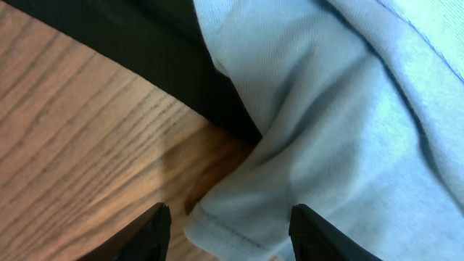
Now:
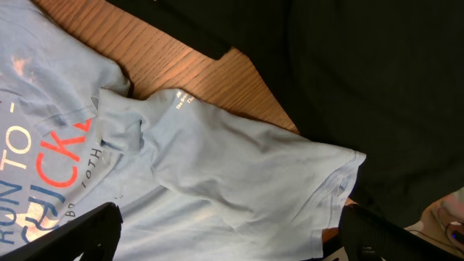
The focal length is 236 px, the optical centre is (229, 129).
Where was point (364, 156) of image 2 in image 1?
out of view
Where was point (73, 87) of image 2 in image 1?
out of view
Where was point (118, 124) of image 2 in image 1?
out of view
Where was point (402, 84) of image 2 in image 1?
out of view
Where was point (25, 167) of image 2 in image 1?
out of view
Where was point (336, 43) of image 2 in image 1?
out of view
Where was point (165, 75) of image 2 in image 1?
[121, 193]
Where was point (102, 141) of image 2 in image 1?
out of view
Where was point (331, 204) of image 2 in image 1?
out of view
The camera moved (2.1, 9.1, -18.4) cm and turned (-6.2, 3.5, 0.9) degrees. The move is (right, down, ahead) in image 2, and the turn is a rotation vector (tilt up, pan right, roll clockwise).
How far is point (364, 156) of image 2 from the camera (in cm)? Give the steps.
Same point in image 1: out of view, so can't triangulate
Estimated depth ~ 33.9 cm
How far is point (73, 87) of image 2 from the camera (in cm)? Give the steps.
Same point in image 1: out of view, so can't triangulate
Estimated depth ~ 30.2 cm
